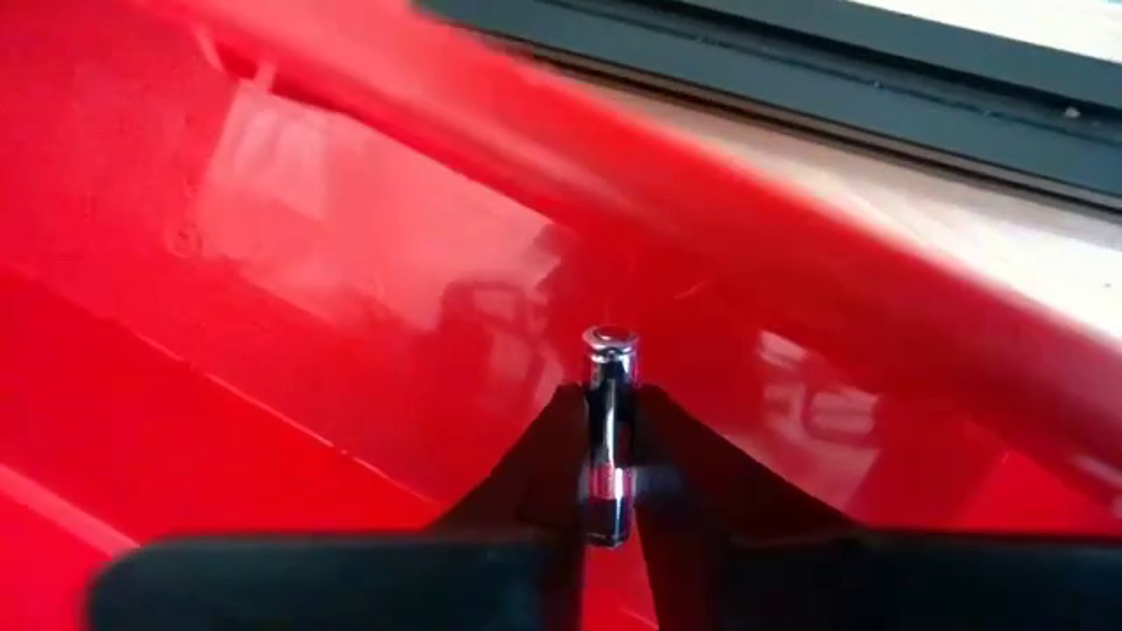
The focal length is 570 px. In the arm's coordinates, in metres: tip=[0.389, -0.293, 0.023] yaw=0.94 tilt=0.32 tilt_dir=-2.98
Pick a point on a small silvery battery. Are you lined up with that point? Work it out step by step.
Small silvery battery: pixel (607, 430)
Spot straight below the gripper: (626, 385)
Error right in the image ~ 0.000 m
Error up in the image ~ 0.000 m
Image right, in the arm's axes = (cos(yaw), sin(yaw)) = (cos(0.94), sin(0.94)) = (0.590, 0.808)
Image up, in the arm's axes = (-sin(yaw), cos(yaw)) = (-0.808, 0.590)
Move = error right * image right + error up * image up = 0.000 * (0.590, 0.808) + 0.000 * (-0.808, 0.590) = (0.000, 0.000) m
Target = tip + move = (0.389, -0.293) + (0.000, 0.000) = (0.389, -0.293) m
Distance to move = sqrt(0.000**2 + 0.000**2) = 0.000 m
Lined up (within 0.02 m)? 0.000 < 0.02, so yes
